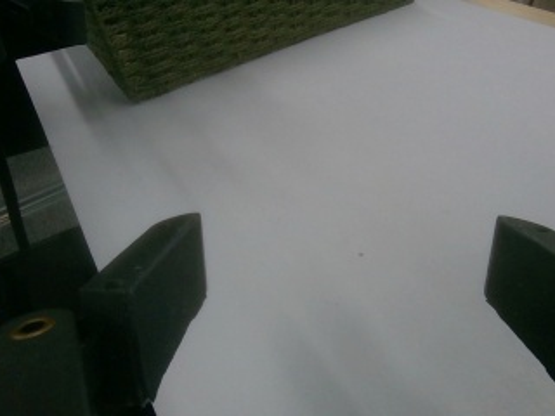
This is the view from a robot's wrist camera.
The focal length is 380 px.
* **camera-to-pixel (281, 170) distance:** 278 millimeters
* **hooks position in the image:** no hooks in view
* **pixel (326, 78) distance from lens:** 360 millimeters
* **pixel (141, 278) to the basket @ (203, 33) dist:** 339 millimeters
